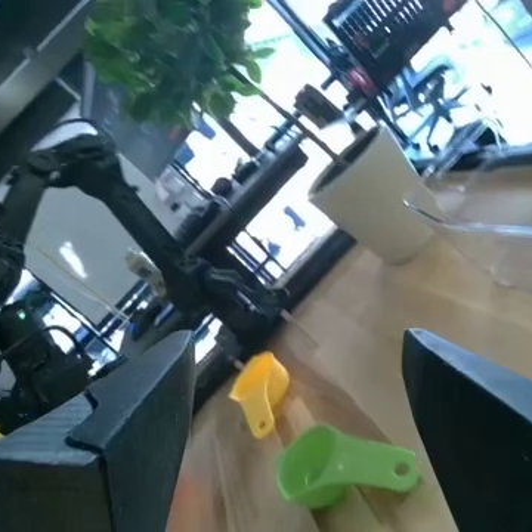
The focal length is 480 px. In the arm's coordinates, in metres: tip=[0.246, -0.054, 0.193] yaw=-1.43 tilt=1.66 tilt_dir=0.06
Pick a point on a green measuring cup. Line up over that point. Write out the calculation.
Green measuring cup: at (330, 460)
Spot straight below the gripper: below the image
Error right in the image ≈ -0.099 m
Error up in the image ≈ 0.220 m
Image right, in the arm's axes = (cos(yaw), sin(yaw)) = (cos(-1.43), sin(-1.43)) = (0.140, -0.990)
Image up, in the arm's axes = (-sin(yaw), cos(yaw)) = (0.990, 0.140)
Move = error right × image right + error up × image up = -0.099 × (0.140, -0.990) + 0.220 × (0.990, 0.140) = (0.204, 0.129) m
New position = tip + move = (0.246, -0.054) + (0.204, 0.129) = (0.450, 0.075) m
Length of the move = √(0.204² + 0.129²) = 0.241 m
Lined up already (within 0.02 m)? 0.241 ≥ 0.02, so no
